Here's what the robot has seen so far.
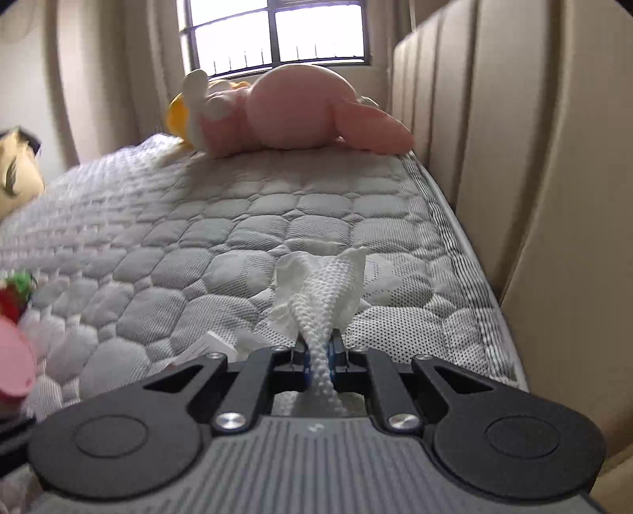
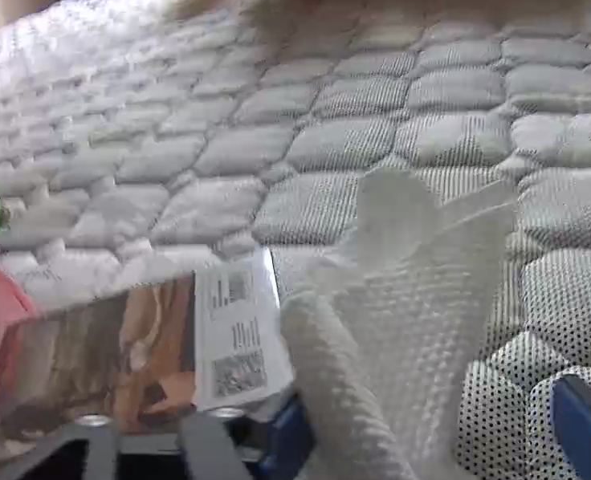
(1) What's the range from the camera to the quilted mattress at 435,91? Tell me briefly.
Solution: Approximately 15.8 inches.
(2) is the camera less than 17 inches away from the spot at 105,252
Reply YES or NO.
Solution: YES
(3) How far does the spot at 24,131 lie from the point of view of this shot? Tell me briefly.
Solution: Close to 23.7 inches.
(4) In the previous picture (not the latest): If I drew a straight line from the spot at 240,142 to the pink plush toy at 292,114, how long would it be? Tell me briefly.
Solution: 5.7 inches or so.
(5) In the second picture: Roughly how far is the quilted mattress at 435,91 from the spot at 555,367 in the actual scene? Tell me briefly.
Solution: Somewhere around 10.0 inches.
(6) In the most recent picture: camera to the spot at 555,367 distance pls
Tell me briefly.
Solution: I'd say 7.7 inches.
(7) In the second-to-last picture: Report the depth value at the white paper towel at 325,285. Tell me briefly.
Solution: Roughly 5.7 inches from the viewpoint.
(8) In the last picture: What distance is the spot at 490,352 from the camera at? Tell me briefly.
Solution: Roughly 8.3 inches from the viewpoint.
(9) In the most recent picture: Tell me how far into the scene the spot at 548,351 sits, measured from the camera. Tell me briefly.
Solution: Around 8.0 inches.
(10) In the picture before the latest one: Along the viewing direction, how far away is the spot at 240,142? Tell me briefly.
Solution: Approximately 23.9 inches.
